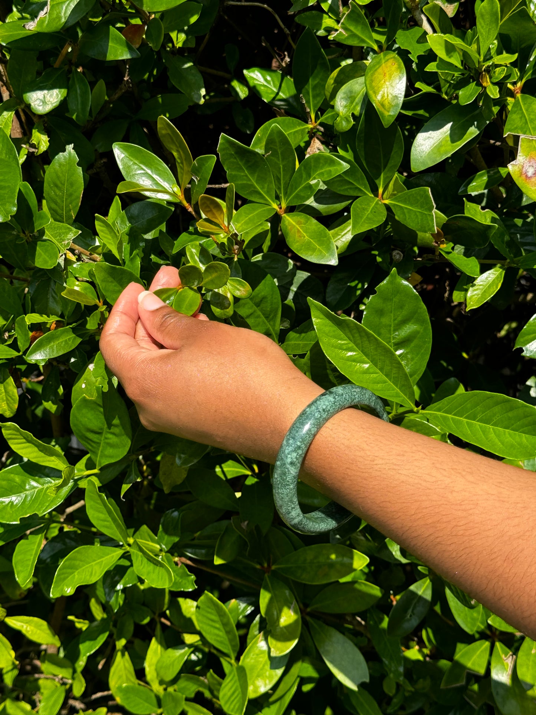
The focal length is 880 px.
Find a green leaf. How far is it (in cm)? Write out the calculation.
Position in the image: (401, 322)
Edge pixels: (384, 281), (421, 374)
Size in the image = sqrt((421 - 384)**2 + (374 - 281)**2) = 100 px
True size ~ 5.0 cm
Depth = focal length * true size / size in the image = 880 * 5.0 / 100 = 44.0 cm
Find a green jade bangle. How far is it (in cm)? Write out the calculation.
Position in the image: (299, 450)
Edge pixels: (291, 528), (341, 384)
Size in the image = sqrt((341 - 291)**2 + (528 - 384)**2) = 152 px
True size ~ 6.6 cm
Depth = focal length * true size / size in the image = 880 * 6.6 / 152 = 38.2 cm
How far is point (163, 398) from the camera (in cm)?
42.8
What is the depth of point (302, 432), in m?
0.378
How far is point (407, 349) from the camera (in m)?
0.443
